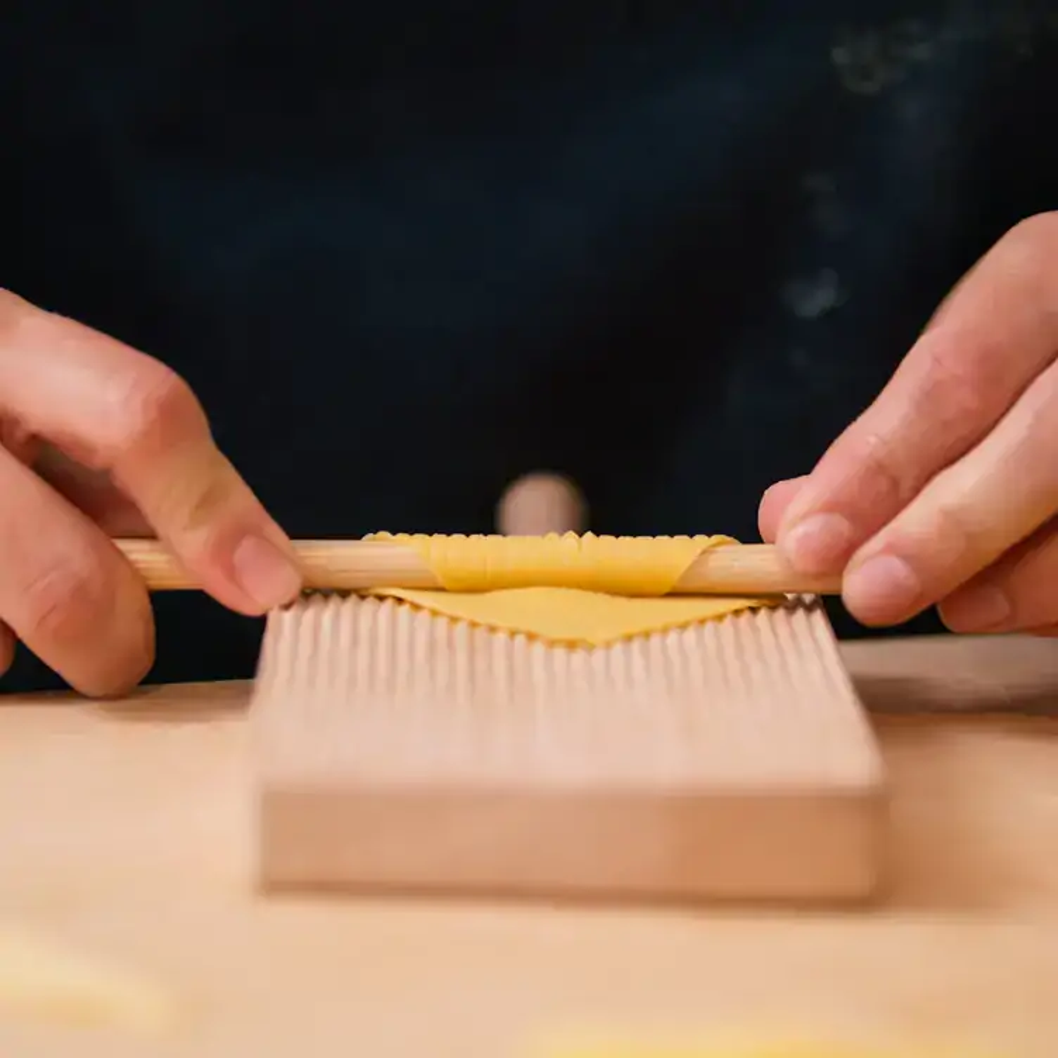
- Work out whether the wooden rolling pin seen at (x=412, y=569) or the spot at (x=123, y=290) is the more distant one. Tell me briefly.
- The spot at (x=123, y=290) is the farther one.
- Give me the depth of the spot at (x=974, y=26). A rough figure will do. Tell me briefly.
- It's about 584 mm away.
- What's the depth of the pasta dough seen at (x=564, y=584) in this frame? A rough figure will do. Tell me briefly.
- It's 420 mm away.
- distance the spot at (x=974, y=26) and the wooden rolling pin seen at (x=412, y=569)
A rough figure will do. Tell me briefly.
- roughly 268 mm
- Say whether the spot at (x=920, y=709) is located less than 300 mm from the camera that shot this. Yes or no?
- No
- Work out how far the spot at (x=974, y=761) is from the camera's viewpoint. A rough figure will do. Tell me briefly.
- The spot at (x=974, y=761) sits about 411 mm away.
- Now find how far the spot at (x=123, y=290) is from the pasta dough seen at (x=564, y=584). A rough figure will do. Tell me briefly.
- That's roughly 220 mm.
